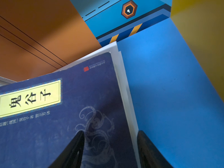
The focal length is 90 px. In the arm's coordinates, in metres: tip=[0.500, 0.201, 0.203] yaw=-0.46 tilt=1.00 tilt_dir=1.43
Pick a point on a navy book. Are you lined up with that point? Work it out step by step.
Navy book: pixel (44, 130)
Spot straight below the gripper: (109, 135)
Offset right in the image ≈ -0.072 m
Offset up in the image ≈ 0.005 m
Image right, in the arm's axes = (cos(yaw), sin(yaw)) = (cos(-0.46), sin(-0.46)) = (0.896, -0.444)
Image up, in the arm's axes = (-sin(yaw), cos(yaw)) = (0.444, 0.896)
Move = offset right × image right + offset up × image up = -0.072 × (0.896, -0.444) + 0.005 × (0.444, 0.896) = (-0.062, 0.036) m
Target = tip + move = (0.500, 0.201) + (-0.062, 0.036) = (0.438, 0.237) m
Length of the move = √((-0.062)² + 0.036²) = 0.072 m
Lined up (within 0.02 m)? 0.072 ≥ 0.02, so no
